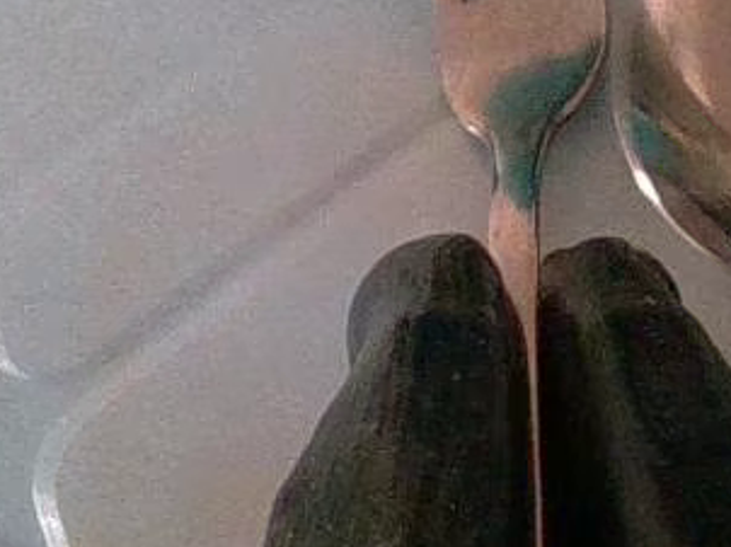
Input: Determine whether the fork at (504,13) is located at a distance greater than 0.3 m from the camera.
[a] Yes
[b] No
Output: b
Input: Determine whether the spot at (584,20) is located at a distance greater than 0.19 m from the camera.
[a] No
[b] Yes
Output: a
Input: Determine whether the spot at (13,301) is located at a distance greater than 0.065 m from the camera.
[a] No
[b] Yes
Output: b
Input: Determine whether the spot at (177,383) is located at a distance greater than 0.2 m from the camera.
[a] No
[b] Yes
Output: a
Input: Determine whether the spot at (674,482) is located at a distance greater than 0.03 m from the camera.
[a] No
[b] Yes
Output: b
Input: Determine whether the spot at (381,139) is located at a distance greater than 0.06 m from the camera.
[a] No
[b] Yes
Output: b
